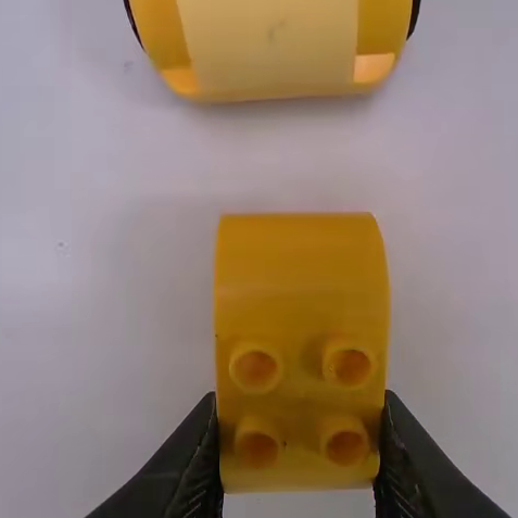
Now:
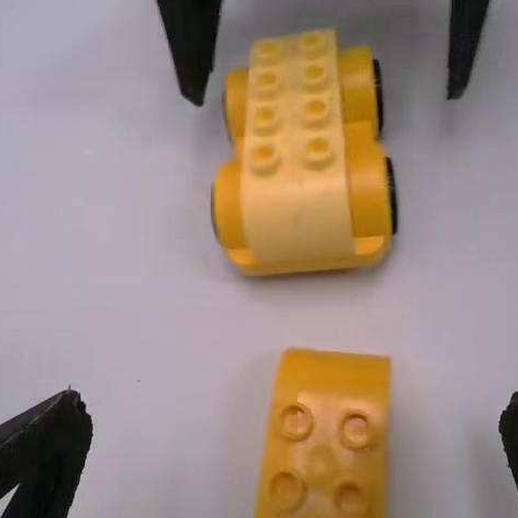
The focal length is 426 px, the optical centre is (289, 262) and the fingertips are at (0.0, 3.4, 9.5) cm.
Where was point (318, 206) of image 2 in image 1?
[310, 12]
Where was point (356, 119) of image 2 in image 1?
out of view
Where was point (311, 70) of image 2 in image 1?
out of view
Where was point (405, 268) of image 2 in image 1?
[408, 89]
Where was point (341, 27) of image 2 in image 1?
out of view
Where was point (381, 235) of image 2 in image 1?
[391, 51]
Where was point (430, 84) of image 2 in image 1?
out of view
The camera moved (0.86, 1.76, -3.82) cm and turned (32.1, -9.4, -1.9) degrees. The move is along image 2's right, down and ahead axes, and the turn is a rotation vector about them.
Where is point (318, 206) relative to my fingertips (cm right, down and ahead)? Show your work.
Same point in image 1: (310, 12)
Lens distortion: small
With the camera's turn undone = (310, 12) rotated by (-32.1, 9.4, 1.9) degrees = (379, 275)
Shift in y = 275 - 206 = 69 px
Pixels from centre = 275 - 262 = 13 px
Depth = (focal length · move down - pixels from centre · move ahead) / shift = (426 · 1.76 - 13 · (-3.82)) / 69 = (749.76 - (-49.66)) / 69 = 799.42 / 69 = 11.6 cm
Right of the camera = (x - centre x) · depth / focal length = (318 - 289) · 11.6 / 426 = 0.8 cm
Down from the camera = (y - centre y) · depth / focal length = (206 - 262) · 11.6 / 426 = -1.5 cm
From the fingertips = (right, down, depth) - fingertips = (0.8, -1.5, 11.6) - (0.0, 3.4, 9.5) = (0.8, -4.9, 2.1) cm
Would the fingertips close on that exact spot? no
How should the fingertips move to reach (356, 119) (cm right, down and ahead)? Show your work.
Same point in image 1: out of view, so can't triangulate
Depth by eye ≈ 14.9 cm
Right of the camera = (x - centre x) · depth / focal length = (356 - 289) · 14.9 / 426 = 2.3 cm
Down from the camera = (y - centre y) · depth / focal length = (119 - 262) · 14.9 / 426 = -5.0 cm
From the fingertips = (right, down, depth) - fingertips = (2.3, -5.0, 14.9) - (0.0, 3.4, 9.5) = (2.3, -8.4, 5.4) cm
Would the fingertips close on that exact spot? no
